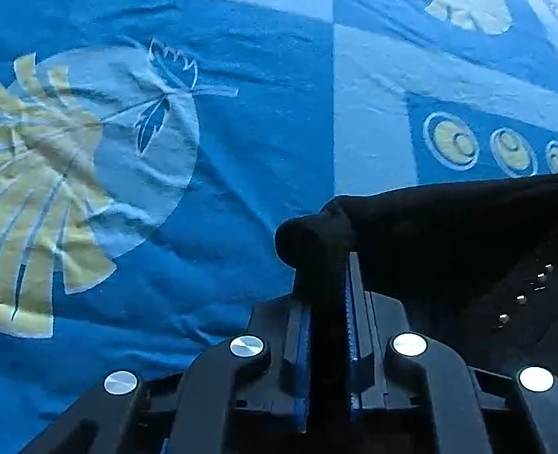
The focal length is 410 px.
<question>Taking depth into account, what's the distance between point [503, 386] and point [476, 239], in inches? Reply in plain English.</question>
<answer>Measured in 3D, the distance from point [503, 386] to point [476, 239] is 3.9 inches.</answer>
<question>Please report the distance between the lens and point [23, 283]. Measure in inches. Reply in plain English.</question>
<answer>Point [23, 283] lies at roughly 4.8 inches from the camera.</answer>
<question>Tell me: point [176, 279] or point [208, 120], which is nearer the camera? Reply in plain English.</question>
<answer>Between point [176, 279] and point [208, 120], the one that comes first in depth is point [176, 279].</answer>
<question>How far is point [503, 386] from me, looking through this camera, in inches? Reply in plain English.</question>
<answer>The distance from the camera to point [503, 386] comes out to 3.0 inches.</answer>
